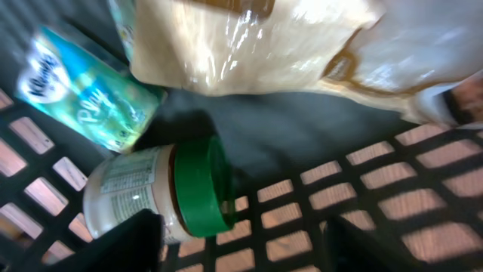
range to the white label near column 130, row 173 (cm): 15.0
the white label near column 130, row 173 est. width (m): 0.034
